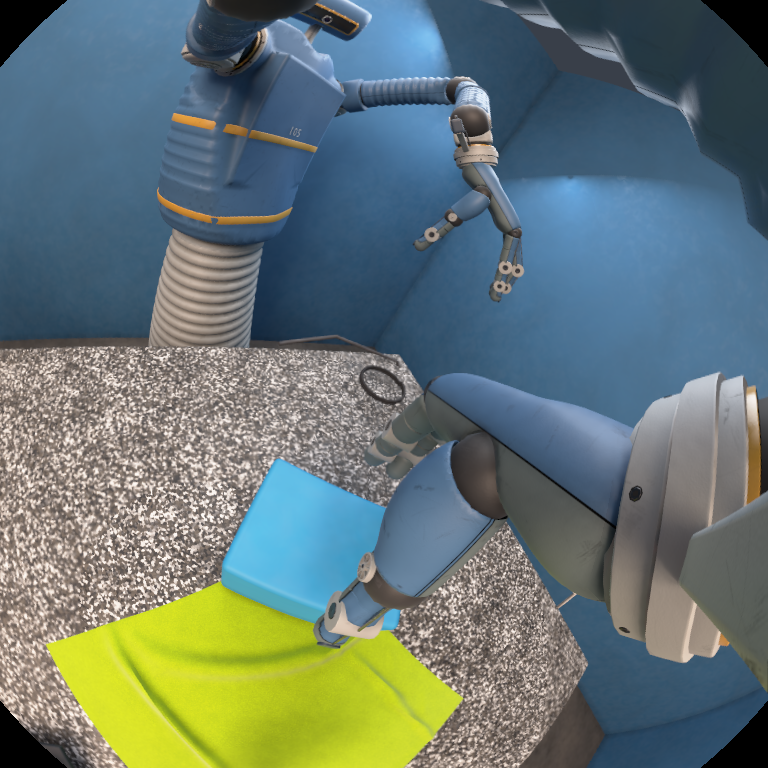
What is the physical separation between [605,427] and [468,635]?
1.806 ft

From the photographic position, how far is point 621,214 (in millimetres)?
952

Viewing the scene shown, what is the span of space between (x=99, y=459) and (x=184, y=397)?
20.2 cm

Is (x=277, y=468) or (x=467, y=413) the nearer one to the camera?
(x=467, y=413)

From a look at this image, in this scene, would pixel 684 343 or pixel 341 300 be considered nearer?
pixel 684 343

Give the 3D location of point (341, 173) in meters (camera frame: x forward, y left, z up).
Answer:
(1.219, 0.210, 1.039)

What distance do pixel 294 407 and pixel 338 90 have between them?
2.896 feet

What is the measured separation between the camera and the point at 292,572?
23.9 centimetres

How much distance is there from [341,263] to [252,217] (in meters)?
1.060

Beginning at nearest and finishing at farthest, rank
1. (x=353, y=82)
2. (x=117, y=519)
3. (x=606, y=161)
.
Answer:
(x=117, y=519), (x=353, y=82), (x=606, y=161)

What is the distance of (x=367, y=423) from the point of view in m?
0.664

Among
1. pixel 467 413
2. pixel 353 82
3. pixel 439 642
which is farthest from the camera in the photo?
pixel 353 82

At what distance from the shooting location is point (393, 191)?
1.417 m

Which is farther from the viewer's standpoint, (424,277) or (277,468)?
(424,277)

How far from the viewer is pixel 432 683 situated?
0.304 m

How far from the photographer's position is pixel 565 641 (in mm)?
433

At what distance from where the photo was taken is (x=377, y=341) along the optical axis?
7.827 feet

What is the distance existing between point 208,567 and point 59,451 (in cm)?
31.0

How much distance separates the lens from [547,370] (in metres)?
1.353

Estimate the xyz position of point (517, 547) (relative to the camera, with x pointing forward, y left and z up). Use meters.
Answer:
(0.599, -0.322, -0.394)

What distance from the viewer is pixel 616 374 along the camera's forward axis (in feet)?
3.526

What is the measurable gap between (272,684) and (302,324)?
1.879m

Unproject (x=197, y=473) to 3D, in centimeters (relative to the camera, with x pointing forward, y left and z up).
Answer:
(39.6, 29.4, -14.1)
